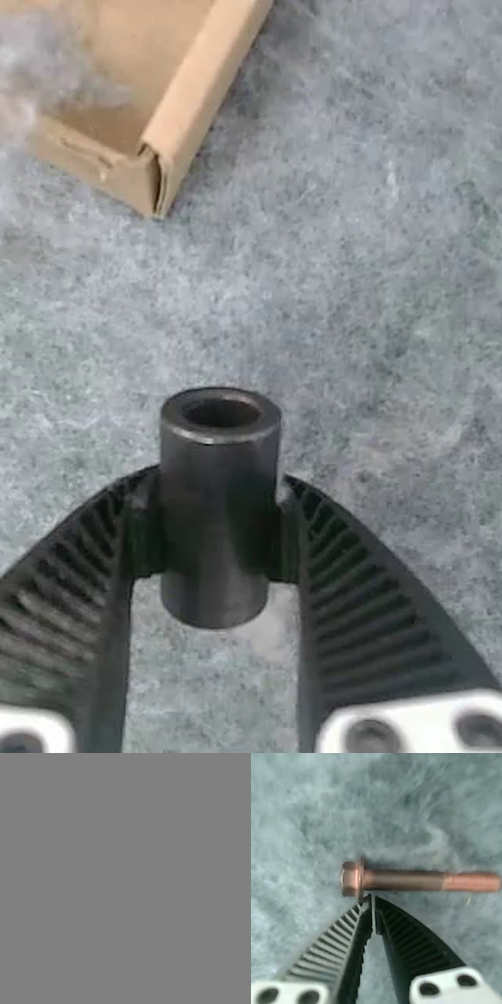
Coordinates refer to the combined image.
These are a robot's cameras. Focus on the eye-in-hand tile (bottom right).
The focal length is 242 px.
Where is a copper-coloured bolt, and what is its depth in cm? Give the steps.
Location: (413, 880)
Edge pixels: (341, 879), (480, 871)
Apparent size = √((480 − 341)² + (879 − 871)²) = 139 px
True size ≈ 6.7 cm
Distance = focal length × true size ÷ apparent size = 242 × 6.7 ÷ 139 = 11.7 cm
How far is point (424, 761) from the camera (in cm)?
9.7
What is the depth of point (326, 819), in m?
0.102
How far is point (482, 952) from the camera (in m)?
0.138
